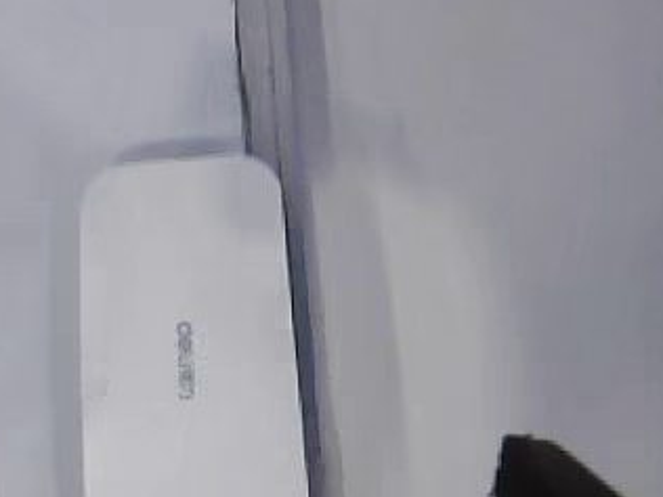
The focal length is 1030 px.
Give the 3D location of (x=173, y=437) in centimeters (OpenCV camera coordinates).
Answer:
(-4.4, 5.2, 28.0)

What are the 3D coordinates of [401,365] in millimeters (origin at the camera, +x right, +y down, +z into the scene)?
(22, 38, 330)

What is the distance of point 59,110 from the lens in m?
0.351

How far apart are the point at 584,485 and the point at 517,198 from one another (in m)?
0.250

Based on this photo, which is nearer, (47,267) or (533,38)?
(47,267)

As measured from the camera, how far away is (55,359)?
0.322m

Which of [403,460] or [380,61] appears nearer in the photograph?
[403,460]

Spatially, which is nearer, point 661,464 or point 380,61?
point 661,464

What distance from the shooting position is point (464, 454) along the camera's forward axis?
1.059 feet

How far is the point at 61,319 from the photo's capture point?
327mm

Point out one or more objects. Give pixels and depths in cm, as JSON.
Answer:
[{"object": "eraser", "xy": [194, 376], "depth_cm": 28.6}]

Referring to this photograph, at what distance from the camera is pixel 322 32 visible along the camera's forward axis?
367 millimetres

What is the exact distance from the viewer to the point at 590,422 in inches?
12.91

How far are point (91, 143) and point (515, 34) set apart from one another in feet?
0.499

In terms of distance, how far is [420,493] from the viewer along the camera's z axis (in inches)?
12.54

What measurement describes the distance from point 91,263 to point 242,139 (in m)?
0.073

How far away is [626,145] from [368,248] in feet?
0.309

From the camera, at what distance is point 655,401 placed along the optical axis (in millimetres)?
331
